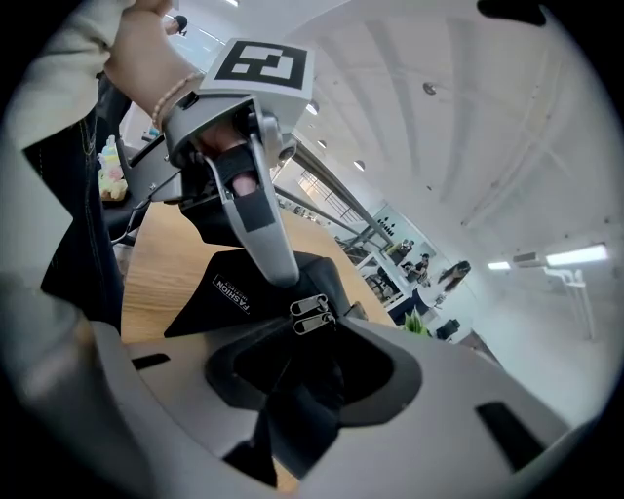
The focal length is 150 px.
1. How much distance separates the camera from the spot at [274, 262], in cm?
around 9.3cm
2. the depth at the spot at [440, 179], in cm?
around 363.3cm
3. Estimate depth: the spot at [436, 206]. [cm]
around 448.9cm
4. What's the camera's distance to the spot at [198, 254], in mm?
around 206mm
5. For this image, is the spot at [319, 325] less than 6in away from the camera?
yes
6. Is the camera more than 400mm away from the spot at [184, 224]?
no
